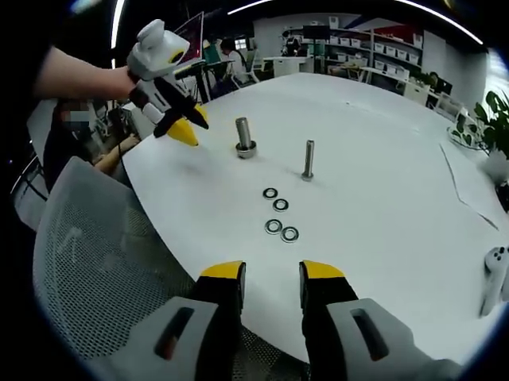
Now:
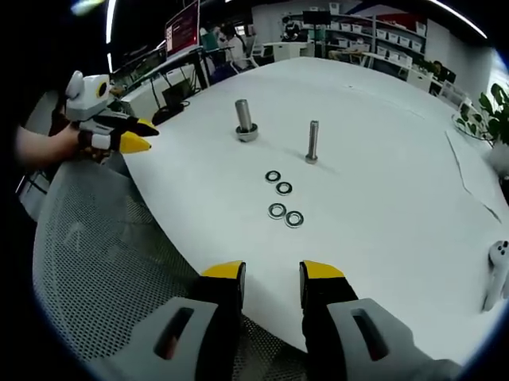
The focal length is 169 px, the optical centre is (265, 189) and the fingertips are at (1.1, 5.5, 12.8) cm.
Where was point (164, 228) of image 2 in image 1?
[162, 240]
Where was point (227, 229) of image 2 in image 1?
[226, 243]
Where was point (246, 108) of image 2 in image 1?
[245, 126]
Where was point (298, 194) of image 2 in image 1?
[294, 210]
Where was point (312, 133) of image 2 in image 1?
[309, 152]
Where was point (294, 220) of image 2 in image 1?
[289, 235]
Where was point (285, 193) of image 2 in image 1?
[282, 209]
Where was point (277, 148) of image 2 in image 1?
[274, 165]
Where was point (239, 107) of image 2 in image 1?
[239, 125]
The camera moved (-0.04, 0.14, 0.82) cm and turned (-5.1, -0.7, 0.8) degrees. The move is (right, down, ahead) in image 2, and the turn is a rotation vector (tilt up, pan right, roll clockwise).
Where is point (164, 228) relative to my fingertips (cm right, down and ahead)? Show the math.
In image 1: (162, 240)
Lens distortion: too large to triangulate
Depth ≈ 18.4 cm
Right of the camera ≈ -13.0 cm
Down from the camera ≈ 5.1 cm
From the fingertips = (right, down, depth) − fingertips = (-13.0, 5.1, 18.4) − (1.1, 5.5, 12.8) = (-14.1, -0.4, 5.6) cm
Between the fingers? no
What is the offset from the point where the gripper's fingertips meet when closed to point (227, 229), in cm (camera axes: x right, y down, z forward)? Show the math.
In image 1: (226, 243)
Lens distortion: small
With the camera's turn undone = (226, 243) rotated by (5.1, 0.7, -0.8) degrees = (230, 227)
Parallax in x = 230 − 227 = 3 px, too small to triangulate
Depth ≈ 17.6 cm
Right of the camera ≈ -4.1 cm
Down from the camera ≈ 4.4 cm
From the fingertips = (right, down, depth) − fingertips = (-4.1, 4.4, 17.6) − (1.1, 5.5, 12.8) = (-5.2, -1.1, 4.8) cm
Between the fingers? no
